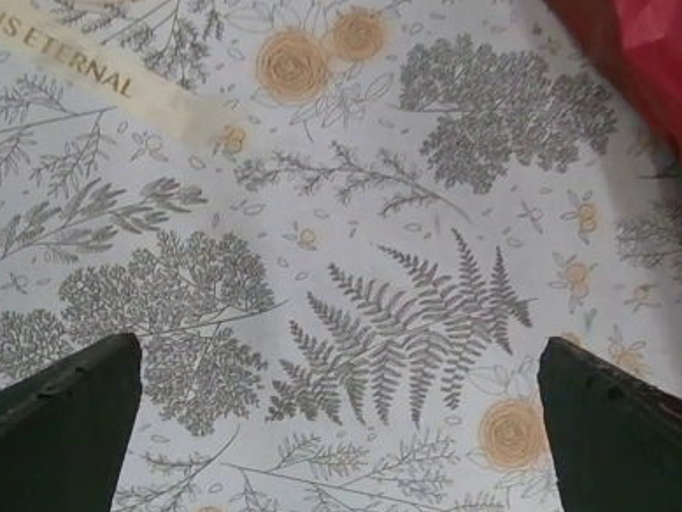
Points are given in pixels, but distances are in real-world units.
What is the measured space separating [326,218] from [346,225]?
1.1 cm

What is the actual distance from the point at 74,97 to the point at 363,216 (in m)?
0.163

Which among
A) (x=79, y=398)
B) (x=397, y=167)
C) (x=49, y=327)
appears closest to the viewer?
(x=79, y=398)

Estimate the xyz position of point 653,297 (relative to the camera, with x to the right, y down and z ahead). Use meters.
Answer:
(0.183, 0.024, 0.398)

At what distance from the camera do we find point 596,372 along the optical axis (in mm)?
116

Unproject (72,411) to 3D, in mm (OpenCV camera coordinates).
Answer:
(-44, 25, 112)

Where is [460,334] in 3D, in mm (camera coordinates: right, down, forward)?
(66, 43, 379)

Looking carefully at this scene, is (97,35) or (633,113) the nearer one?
(97,35)

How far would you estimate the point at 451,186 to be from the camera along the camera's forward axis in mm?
382

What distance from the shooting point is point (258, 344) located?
36.2 cm

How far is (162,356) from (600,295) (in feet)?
0.812

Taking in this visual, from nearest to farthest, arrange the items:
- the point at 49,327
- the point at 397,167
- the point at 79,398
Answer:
the point at 79,398 < the point at 49,327 < the point at 397,167

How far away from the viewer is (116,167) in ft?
1.163

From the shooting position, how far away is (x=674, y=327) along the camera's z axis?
1.311ft

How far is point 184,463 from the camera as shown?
13.92 inches

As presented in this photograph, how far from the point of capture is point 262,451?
36.0 centimetres

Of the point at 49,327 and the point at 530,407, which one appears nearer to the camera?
the point at 49,327

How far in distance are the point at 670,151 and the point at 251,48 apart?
0.250 metres

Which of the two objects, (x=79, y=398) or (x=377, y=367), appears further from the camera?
(x=377, y=367)

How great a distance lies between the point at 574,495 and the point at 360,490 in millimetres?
258

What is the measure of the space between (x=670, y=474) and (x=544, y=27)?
13.94 inches

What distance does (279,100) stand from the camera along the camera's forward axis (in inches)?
14.54

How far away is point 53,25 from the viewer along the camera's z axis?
35.2 cm
